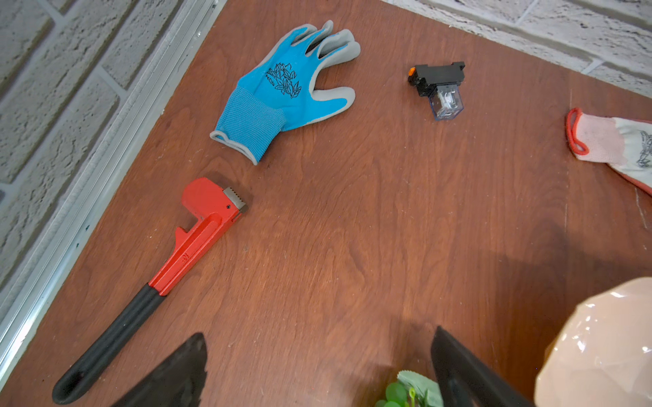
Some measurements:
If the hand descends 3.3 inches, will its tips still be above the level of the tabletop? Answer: Yes.
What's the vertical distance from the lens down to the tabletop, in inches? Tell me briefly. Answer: It's 10.2 inches up.
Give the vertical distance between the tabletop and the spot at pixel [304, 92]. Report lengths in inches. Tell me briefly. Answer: Its height is 0.8 inches.
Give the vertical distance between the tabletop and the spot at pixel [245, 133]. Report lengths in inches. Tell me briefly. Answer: Its height is 0.8 inches.
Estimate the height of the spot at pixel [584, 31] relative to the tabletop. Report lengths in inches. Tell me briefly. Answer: It's 1.6 inches up.
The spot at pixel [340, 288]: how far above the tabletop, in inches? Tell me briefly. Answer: It's 0.0 inches up.
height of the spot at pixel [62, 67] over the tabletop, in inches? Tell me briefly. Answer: Its height is 1.6 inches.
